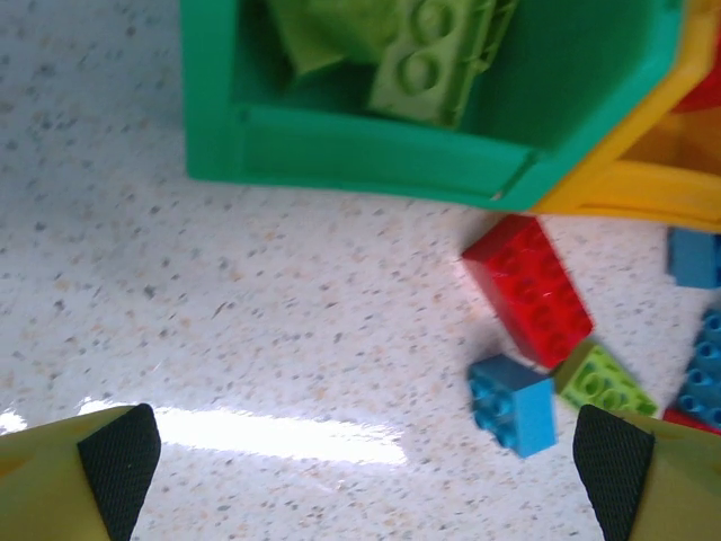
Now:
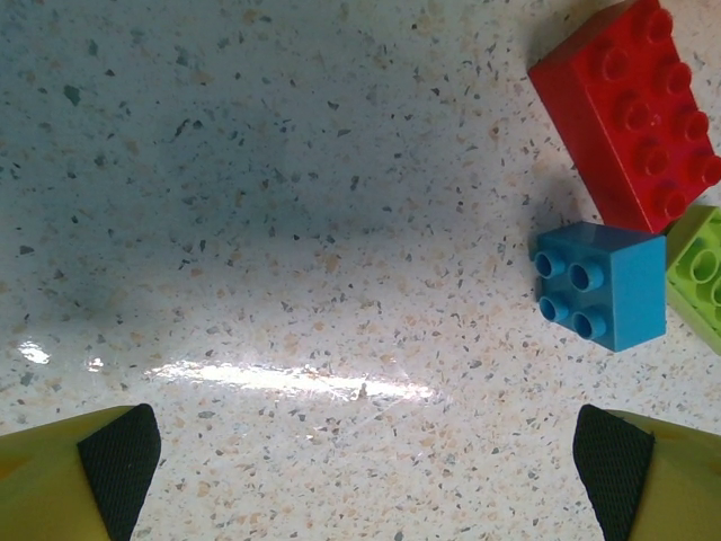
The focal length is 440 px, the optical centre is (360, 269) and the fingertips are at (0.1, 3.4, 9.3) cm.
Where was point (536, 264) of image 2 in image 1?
[469, 387]
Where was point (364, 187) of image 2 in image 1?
[344, 340]
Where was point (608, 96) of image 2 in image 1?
[513, 284]
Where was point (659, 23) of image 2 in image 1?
[542, 239]
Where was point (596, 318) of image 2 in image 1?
[508, 433]
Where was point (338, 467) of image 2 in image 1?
out of view
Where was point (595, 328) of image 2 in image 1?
[508, 440]
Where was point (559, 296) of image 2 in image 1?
[485, 412]
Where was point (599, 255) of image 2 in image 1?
[507, 392]
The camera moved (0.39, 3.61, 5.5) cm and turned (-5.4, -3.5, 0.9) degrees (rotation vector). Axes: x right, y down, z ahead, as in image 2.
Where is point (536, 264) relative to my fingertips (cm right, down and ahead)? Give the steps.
In image 1: (469, 387)
Lens distortion: small
Corrected for the turn = (469, 387) rotated by (5.4, 3.5, -0.9) degrees = (497, 343)
Shift in y = 343 − 264 = 79 px
Pixels from centre = 343 − 269 = 74 px
Depth = (focal length × move down − pixels from centre × move ahead) ÷ shift = (440 × 3.61 − 74 × 5.5) ÷ 79 = (1588.4 − 407) ÷ 79 = 1181.4 ÷ 79 = 15.0 cm
Right of the camera = (x − centre x) × depth ÷ focal length = (536 − 360) × 15.0 ÷ 440 = 6.0 cm
Down from the camera = (y − centre y) × depth ÷ focal length = (264 − 269) × 15.0 ÷ 440 = -0.2 cm
Offset = (right, down, depth) − fingertips = (6.0, -0.2, 15.0) − (0.1, 3.4, 9.3) = (5.9, -3.6, 5.7) cm
Between the fingers? no
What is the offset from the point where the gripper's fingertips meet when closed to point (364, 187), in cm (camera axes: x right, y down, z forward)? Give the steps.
In image 1: (344, 340)
Lens distortion: small
Corrected for the turn = (344, 340) rotated by (5.4, 3.5, -0.9) degrees = (372, 298)
Shift in y = 298 − 187 = 111 px
Pixels from centre = 298 − 269 = 29 px
Depth = (focal length × move down − pixels from centre × move ahead) ÷ shift = (440 × 3.61 − 29 × 5.5) ÷ 111 = (1588.4 − 159.5) ÷ 111 = 1428.9 ÷ 111 = 12.9 cm
Right of the camera = (x − centre x) × depth ÷ focal length = (364 − 360) × 12.9 ÷ 440 = 0.1 cm
Down from the camera = (y − centre y) × depth ÷ focal length = (187 − 269) × 12.9 ÷ 440 = -2.4 cm
Offset = (right, down, depth) − fingertips = (0.1, -2.4, 12.9) − (0.1, 3.4, 9.3) = (0.0, -5.8, 3.6) cm
Between the fingers? no
